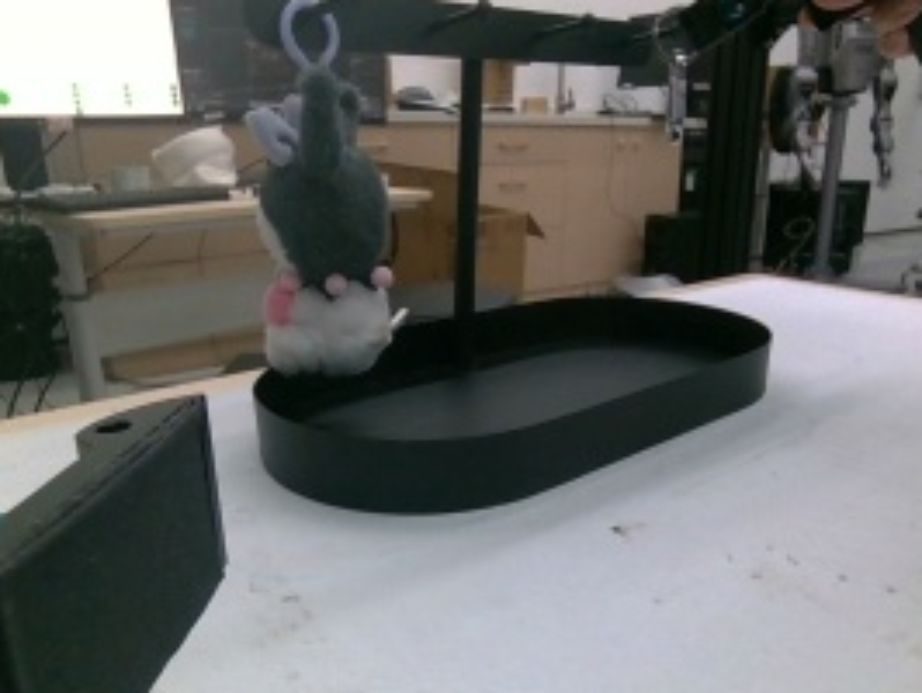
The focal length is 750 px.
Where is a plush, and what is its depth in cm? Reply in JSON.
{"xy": [320, 192], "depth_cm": 30.4}
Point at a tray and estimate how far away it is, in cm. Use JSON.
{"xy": [511, 396], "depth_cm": 39.6}
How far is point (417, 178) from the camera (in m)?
2.21
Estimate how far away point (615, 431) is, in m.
0.31
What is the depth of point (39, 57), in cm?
142.7
